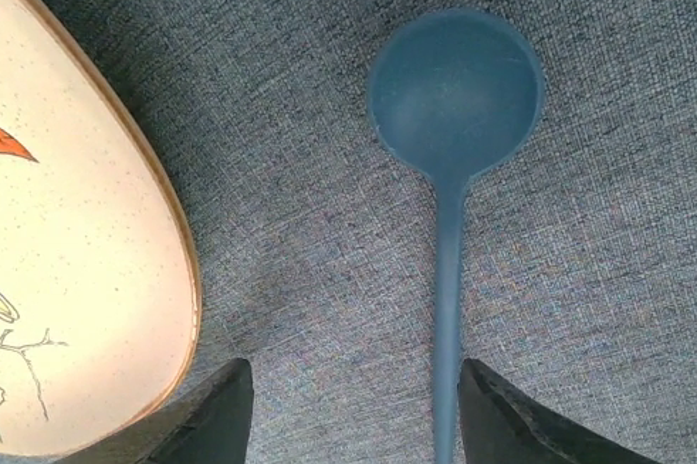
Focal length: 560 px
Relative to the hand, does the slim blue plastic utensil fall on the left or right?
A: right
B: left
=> A
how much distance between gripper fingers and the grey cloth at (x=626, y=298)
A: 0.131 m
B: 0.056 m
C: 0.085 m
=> C
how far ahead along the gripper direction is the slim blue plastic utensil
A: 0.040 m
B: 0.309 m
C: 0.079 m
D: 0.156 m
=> A
